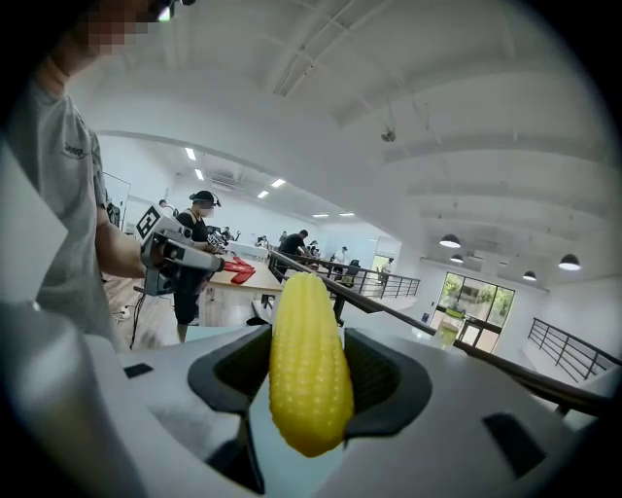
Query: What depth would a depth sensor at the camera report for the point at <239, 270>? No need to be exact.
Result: 1.6 m.
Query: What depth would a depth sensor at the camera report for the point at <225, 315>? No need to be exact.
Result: 1.8 m.
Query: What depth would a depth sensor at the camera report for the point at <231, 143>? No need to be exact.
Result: 1.6 m.
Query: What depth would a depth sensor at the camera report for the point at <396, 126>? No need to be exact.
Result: 1.8 m.
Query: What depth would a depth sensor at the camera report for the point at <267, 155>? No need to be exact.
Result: 1.9 m.
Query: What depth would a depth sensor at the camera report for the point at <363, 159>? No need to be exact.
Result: 2.7 m.
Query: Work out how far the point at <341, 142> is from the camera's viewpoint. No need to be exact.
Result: 2.4 m.
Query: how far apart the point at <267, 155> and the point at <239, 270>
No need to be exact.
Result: 1.7 m.
